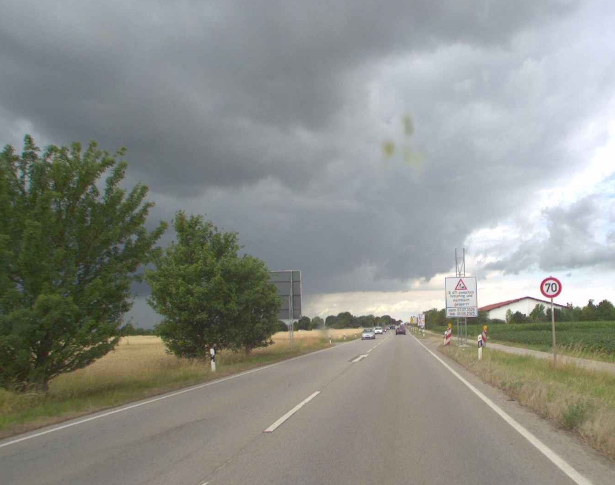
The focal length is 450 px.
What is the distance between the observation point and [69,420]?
347 inches

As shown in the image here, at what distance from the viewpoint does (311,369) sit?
1620cm

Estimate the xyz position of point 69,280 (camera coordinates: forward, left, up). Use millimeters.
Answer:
(11800, 5407, -999)

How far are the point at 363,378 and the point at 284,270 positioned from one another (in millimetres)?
21326

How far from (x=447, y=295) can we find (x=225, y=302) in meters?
13.4

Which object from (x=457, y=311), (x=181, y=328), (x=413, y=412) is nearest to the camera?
(x=413, y=412)

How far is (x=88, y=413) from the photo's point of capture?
9.53 metres

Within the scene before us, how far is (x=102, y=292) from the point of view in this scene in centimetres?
1240

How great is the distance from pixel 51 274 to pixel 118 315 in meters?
2.76

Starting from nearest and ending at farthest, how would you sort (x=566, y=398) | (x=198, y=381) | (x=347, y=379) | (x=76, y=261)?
(x=566, y=398) → (x=347, y=379) → (x=76, y=261) → (x=198, y=381)

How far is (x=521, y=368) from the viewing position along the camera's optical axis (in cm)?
1116

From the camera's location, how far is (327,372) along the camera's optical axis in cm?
1463

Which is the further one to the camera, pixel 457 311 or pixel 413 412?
pixel 457 311

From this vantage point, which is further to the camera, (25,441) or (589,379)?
(589,379)

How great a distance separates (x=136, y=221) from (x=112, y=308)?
97.6 inches

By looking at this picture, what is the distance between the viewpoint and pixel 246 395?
1029 cm

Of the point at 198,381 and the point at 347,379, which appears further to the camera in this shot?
the point at 198,381

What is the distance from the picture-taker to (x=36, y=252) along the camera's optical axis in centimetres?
1194

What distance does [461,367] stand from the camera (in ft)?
47.1

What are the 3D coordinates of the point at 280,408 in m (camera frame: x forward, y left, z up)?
(8.16, 0.48, -3.05)

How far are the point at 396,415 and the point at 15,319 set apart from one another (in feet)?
27.7

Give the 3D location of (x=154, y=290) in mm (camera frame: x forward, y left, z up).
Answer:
(20813, 6337, -2175)

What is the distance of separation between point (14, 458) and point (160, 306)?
560 inches
